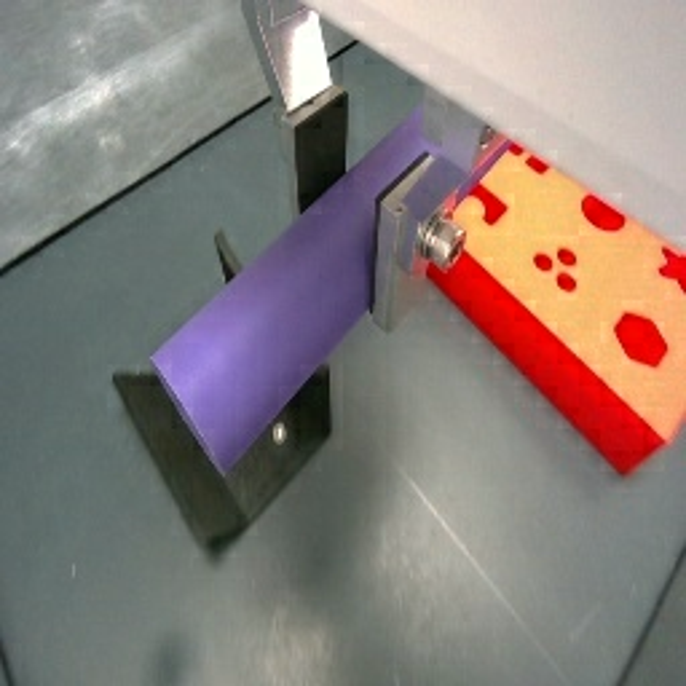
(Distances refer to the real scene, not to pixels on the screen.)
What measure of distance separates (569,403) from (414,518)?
0.14 meters

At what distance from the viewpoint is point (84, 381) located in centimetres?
33.7

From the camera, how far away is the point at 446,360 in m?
0.35

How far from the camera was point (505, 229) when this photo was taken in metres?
0.34

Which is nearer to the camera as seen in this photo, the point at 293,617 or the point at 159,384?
the point at 293,617

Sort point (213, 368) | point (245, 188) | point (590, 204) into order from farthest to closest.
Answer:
point (245, 188)
point (590, 204)
point (213, 368)

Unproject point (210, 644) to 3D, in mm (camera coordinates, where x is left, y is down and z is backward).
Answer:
(79, 142, -261)

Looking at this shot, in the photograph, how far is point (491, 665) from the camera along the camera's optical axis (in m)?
0.26

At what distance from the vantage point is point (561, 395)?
31.7 centimetres

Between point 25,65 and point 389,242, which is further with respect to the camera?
point 25,65

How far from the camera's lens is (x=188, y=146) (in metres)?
0.45

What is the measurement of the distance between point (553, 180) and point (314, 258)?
0.32 m

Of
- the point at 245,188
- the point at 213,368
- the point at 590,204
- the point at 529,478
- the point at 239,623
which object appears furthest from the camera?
the point at 245,188

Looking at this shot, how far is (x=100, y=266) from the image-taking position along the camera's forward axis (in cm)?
38.7

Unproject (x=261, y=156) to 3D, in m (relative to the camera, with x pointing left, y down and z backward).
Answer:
(0.080, -0.151, -0.451)

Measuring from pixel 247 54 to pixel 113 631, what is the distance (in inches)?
17.22

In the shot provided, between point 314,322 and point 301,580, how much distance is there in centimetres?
19.1

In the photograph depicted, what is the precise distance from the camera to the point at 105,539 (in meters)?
0.29

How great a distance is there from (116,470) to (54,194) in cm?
22.2

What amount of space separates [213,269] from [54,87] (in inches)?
7.87

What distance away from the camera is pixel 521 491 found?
0.30 meters

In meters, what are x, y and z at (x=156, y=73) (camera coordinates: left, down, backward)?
(0.185, -0.209, -0.429)

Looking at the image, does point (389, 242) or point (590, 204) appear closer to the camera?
point (389, 242)
